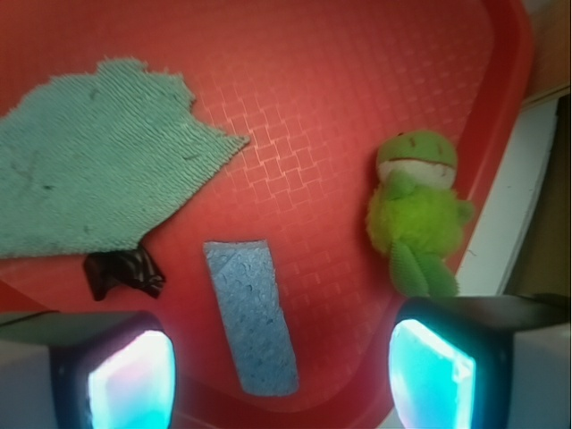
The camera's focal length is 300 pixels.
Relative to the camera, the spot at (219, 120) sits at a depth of 14 cm.
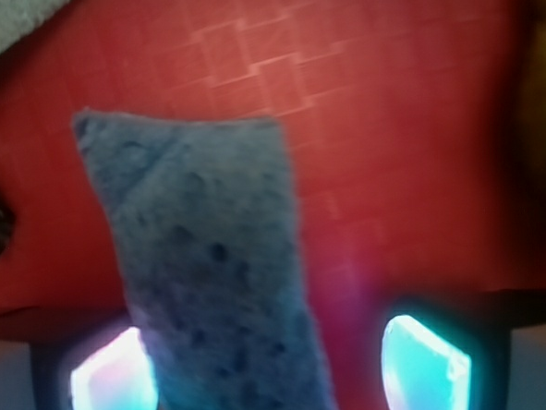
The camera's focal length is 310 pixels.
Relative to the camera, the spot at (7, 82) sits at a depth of 5 cm.
